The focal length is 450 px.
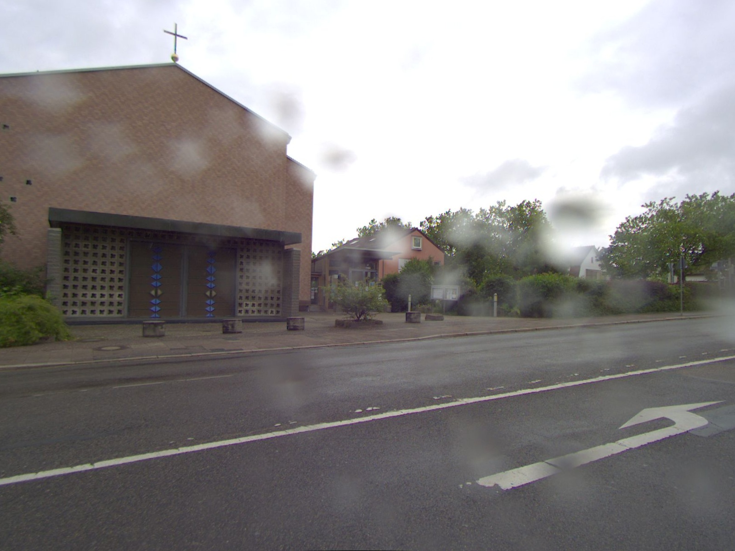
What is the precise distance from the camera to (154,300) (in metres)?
18.5

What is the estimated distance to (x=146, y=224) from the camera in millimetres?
17239

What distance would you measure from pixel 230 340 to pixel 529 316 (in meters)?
14.0

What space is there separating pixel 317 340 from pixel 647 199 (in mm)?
54538

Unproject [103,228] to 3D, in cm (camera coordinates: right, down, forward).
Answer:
(-1027, -176, 1744)

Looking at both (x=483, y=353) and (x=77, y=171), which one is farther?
(x=77, y=171)

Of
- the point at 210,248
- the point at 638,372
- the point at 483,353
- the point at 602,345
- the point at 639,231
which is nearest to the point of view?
the point at 638,372

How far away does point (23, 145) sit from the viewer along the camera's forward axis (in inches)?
747

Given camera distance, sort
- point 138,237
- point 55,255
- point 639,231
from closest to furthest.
point 55,255 → point 138,237 → point 639,231

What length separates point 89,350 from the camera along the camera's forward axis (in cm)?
993

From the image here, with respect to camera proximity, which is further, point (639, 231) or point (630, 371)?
point (639, 231)

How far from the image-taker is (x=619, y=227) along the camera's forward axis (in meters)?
57.6

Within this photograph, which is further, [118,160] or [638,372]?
[118,160]

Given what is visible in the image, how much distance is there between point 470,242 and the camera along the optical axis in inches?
1998

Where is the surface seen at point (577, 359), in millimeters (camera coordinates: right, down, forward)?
(3979, 1540, 8650)

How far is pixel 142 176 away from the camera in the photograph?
70.5 feet

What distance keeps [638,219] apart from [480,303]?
40.4m

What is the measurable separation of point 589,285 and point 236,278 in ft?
59.0

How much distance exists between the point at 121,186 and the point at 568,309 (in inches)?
879

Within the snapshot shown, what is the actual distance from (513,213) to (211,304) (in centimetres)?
5372

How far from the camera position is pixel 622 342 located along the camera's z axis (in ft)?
37.4

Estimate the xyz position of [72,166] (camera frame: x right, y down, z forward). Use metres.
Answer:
(-13.10, -4.63, 19.91)

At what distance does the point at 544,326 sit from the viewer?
16890 millimetres
